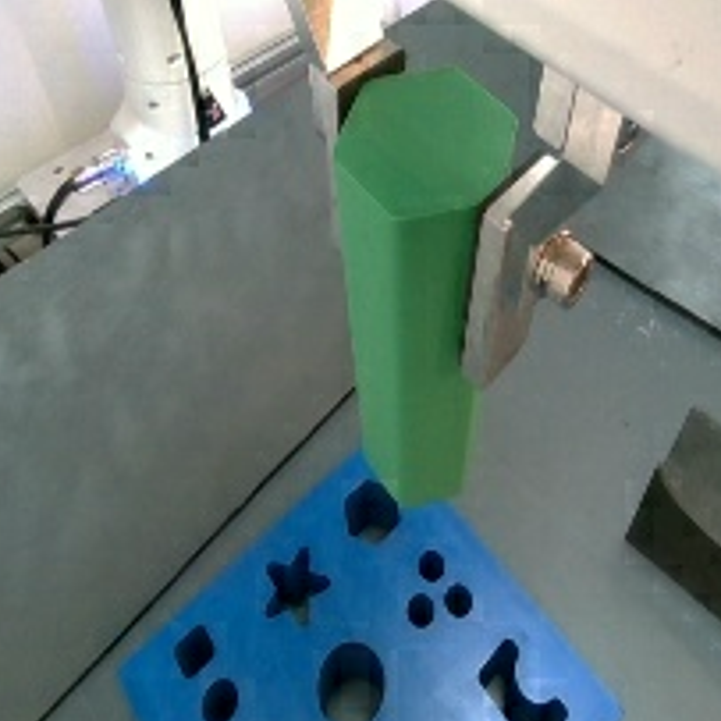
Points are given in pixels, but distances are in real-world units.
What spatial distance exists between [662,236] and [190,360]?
485 millimetres

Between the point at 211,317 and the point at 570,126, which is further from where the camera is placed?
the point at 211,317

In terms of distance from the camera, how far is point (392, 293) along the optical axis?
12.3cm

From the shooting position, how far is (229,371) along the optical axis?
470 millimetres

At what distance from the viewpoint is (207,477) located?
45.6cm

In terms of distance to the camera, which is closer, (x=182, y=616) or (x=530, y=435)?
(x=182, y=616)

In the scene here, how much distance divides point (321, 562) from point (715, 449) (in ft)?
1.101

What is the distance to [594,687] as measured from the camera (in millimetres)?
331

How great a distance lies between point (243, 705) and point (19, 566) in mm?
175

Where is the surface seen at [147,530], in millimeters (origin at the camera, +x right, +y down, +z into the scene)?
(-163, 99, 429)

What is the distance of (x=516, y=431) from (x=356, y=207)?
16.33 inches

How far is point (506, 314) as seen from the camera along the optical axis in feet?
0.408

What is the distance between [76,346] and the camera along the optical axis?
0.411 metres

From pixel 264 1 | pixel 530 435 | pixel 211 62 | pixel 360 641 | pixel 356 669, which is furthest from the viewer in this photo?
pixel 264 1

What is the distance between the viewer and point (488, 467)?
484 millimetres

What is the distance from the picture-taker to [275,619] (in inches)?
14.50

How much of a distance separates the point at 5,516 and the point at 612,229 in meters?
0.598

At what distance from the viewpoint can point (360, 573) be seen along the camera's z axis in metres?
0.382

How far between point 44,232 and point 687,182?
0.686 metres

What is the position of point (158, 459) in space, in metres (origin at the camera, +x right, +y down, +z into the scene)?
(-0.157, 0.058, 0.436)

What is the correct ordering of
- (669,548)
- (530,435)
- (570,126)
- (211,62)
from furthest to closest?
(211,62), (530,435), (669,548), (570,126)

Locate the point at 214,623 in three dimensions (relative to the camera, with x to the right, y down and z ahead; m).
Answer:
(-0.097, 0.132, 0.370)

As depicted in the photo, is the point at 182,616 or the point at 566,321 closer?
the point at 182,616
